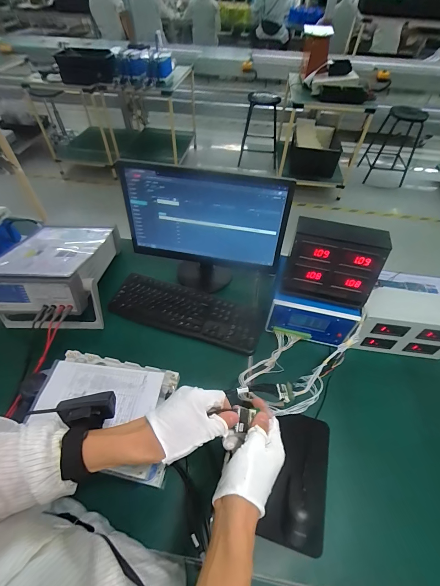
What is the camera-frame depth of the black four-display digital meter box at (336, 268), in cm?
61.7
